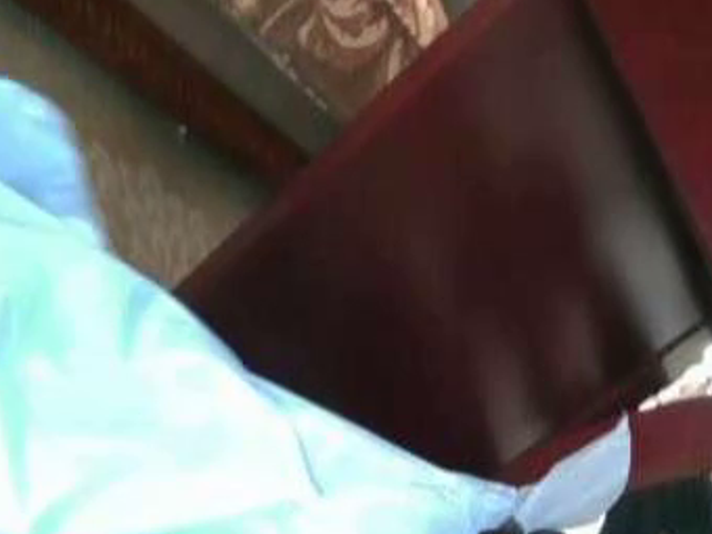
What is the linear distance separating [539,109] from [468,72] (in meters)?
0.084

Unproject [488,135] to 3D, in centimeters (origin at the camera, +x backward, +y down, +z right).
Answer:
(-73.2, -10.7, 14.5)

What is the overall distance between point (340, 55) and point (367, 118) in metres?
0.331

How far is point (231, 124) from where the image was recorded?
46.18 inches

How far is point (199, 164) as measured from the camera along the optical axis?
1.257m

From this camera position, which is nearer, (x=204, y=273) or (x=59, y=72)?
(x=204, y=273)

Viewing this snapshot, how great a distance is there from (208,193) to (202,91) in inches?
6.21

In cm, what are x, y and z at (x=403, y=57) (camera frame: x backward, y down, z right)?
(-111.3, -25.1, 8.0)

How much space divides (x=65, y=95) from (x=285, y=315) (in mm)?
486

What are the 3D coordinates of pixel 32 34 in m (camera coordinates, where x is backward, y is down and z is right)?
(-1.069, -0.241, -0.441)

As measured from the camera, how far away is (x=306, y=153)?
127.5cm

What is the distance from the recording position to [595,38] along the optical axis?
0.721 meters

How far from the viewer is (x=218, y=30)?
105.2 centimetres

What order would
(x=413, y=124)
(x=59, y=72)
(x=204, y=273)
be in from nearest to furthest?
(x=413, y=124) < (x=204, y=273) < (x=59, y=72)

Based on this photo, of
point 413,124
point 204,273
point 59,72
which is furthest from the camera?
point 59,72

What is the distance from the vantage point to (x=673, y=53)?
1.891ft

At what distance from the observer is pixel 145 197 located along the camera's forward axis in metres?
1.114

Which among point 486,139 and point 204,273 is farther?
point 204,273

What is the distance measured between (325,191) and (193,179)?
0.522 m

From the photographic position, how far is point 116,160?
3.611 ft

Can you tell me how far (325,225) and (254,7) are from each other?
0.295 meters

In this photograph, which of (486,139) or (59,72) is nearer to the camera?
(486,139)

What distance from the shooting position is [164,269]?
1078 millimetres
